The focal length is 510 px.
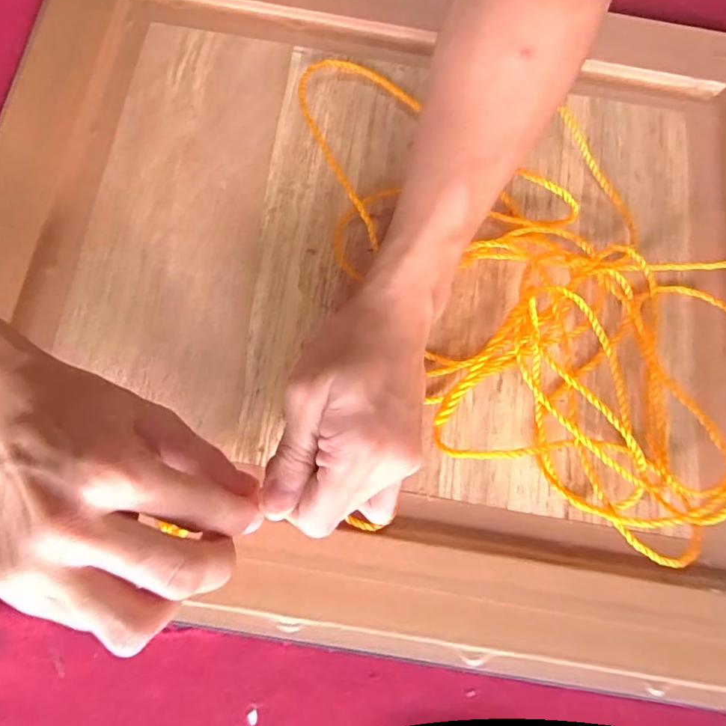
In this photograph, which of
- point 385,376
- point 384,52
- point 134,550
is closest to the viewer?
point 134,550

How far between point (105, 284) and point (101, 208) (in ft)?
0.155

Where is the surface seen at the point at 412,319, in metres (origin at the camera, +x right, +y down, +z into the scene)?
(0.022, -0.024, 0.248)

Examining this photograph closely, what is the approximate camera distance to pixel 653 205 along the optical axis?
0.330 m

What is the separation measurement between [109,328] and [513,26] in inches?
10.16

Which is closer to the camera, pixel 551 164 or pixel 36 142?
pixel 36 142

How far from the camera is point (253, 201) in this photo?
0.968ft

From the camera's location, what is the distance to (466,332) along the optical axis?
11.94 inches

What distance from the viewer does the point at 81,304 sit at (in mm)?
275

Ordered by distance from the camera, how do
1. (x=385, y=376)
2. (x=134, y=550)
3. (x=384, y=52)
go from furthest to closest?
(x=384, y=52) → (x=385, y=376) → (x=134, y=550)

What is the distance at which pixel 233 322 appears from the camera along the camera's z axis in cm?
28.5

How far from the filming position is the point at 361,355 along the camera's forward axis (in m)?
0.232

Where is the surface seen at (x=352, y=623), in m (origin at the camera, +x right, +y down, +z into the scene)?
(-0.007, 0.124, 0.273)

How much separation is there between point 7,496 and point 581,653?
0.280 m

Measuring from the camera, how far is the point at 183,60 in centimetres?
29.7

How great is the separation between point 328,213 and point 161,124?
0.398 feet

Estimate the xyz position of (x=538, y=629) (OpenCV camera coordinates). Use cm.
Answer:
(8.7, 13.0, 28.9)

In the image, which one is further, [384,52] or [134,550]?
[384,52]

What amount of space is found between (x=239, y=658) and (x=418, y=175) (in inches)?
10.46

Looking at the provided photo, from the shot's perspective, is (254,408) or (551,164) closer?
(254,408)

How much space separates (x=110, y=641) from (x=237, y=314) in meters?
0.160

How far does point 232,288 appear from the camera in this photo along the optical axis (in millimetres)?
287

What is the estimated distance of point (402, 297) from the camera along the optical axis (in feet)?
0.799
